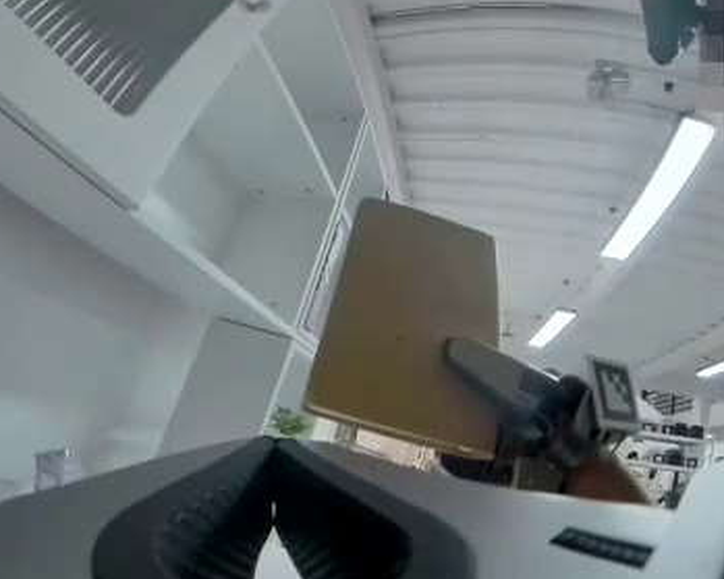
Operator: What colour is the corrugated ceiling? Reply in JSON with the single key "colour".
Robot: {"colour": "white"}
Operator: the depth at the held book located at (403, 328) in m?
Robot: Approx. 0.27 meters.
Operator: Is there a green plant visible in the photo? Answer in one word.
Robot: Yes
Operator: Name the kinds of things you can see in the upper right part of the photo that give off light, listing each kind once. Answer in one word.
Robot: Lights
Operator: What is the direct line distance between the spot at pixel (260, 5) and the held book located at (403, 328) in m?
Robot: Approx. 0.44 meters.
Operator: If you measured from the camera, would the spot at pixel (121, 391) or the spot at pixel (536, 291) be closer?
Robot: The spot at pixel (121, 391).
